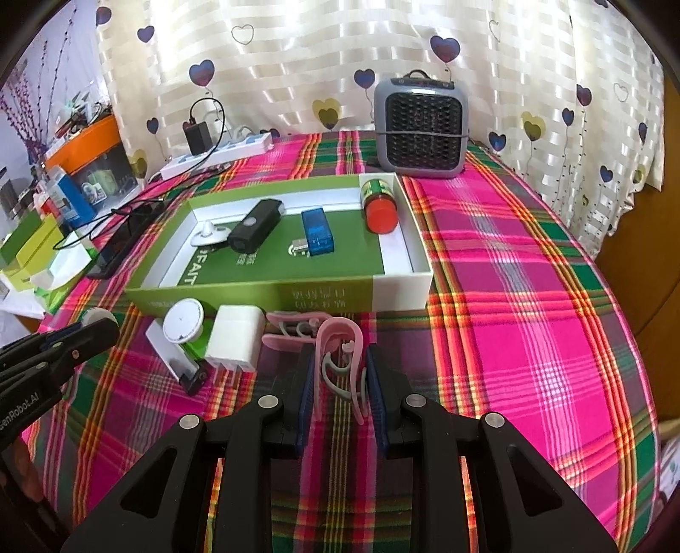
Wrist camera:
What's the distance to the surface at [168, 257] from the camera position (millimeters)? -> It's about 228 mm away.
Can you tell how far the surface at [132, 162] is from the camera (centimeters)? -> It's 41.1 cm away.
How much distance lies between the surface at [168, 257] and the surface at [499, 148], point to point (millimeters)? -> Best guess: 637 mm.
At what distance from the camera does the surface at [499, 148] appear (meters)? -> Around 0.442 m.
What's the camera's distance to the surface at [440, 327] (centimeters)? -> 16.3 cm from the camera.
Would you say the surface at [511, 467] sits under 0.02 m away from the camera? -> No
